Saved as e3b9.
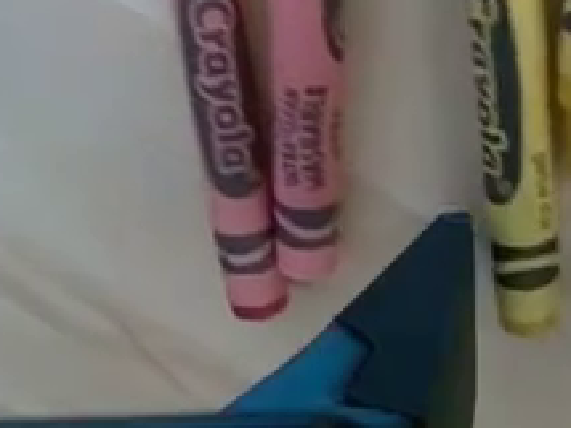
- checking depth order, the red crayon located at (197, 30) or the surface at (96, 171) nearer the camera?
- the red crayon located at (197, 30)
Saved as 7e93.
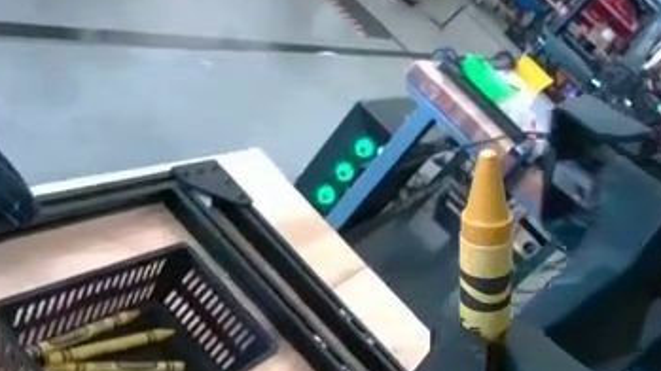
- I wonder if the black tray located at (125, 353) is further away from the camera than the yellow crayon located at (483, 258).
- yes
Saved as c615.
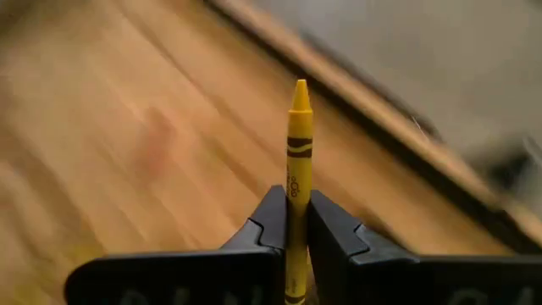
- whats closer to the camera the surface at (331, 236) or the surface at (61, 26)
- the surface at (331, 236)
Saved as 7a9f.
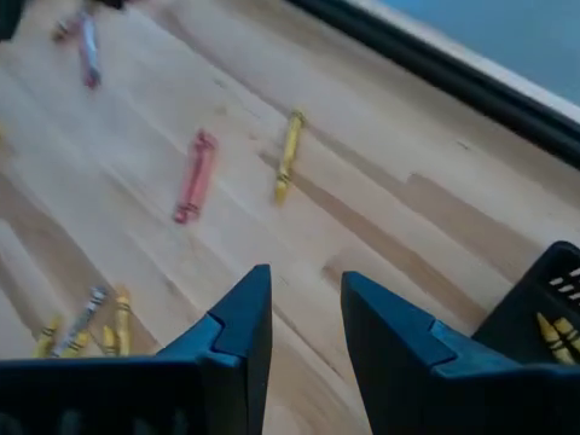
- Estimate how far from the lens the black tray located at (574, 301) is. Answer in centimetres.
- 26.4cm
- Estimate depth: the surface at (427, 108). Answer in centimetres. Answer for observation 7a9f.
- 33.4cm
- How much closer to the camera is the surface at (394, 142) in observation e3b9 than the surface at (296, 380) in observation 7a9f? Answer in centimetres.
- 18.8cm
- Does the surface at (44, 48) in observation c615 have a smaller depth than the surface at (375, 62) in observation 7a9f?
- no
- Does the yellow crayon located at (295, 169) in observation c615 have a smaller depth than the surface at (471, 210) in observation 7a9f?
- yes
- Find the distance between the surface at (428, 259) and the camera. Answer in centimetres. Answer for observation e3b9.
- 9.1cm
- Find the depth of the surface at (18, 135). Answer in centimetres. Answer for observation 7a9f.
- 43.2cm
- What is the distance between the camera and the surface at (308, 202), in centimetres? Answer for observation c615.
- 9.2cm
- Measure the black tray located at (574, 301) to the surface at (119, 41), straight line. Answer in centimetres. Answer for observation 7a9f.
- 49.1cm
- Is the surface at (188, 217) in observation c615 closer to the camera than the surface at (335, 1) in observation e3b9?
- no
